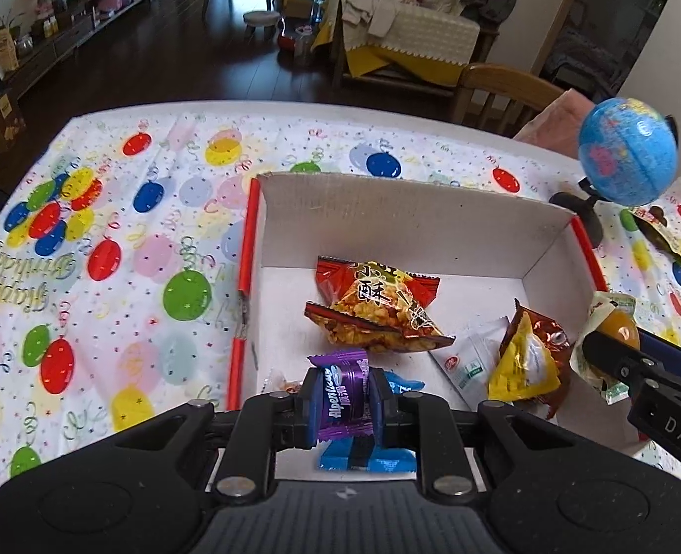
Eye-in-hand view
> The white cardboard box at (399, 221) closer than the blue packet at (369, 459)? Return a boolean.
False
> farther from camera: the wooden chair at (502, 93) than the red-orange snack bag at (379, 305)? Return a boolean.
True
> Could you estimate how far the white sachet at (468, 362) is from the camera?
~26.1 cm.
